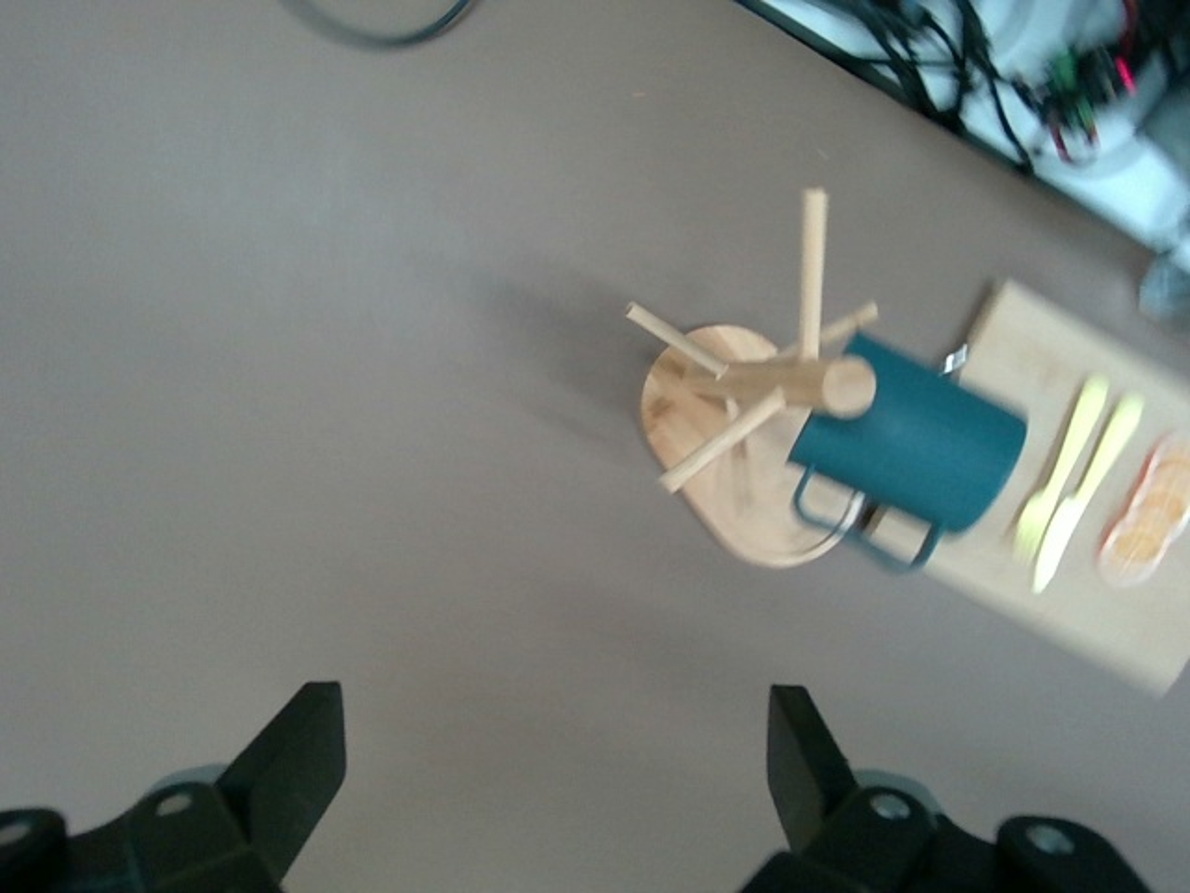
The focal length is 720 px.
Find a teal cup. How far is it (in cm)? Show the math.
Position in the image: (932, 454)
Edges: (812, 414), (986, 507)
Apparent span = sqrt((986 - 812)^2 + (507 - 414)^2) = 197 px
True span: about 9.6 cm
Distance from the camera = focal length * true span / apparent span = 720 * 9.6 / 197 = 35.1 cm
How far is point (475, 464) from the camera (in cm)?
58.1
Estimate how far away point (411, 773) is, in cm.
60.7
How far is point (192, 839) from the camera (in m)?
0.097
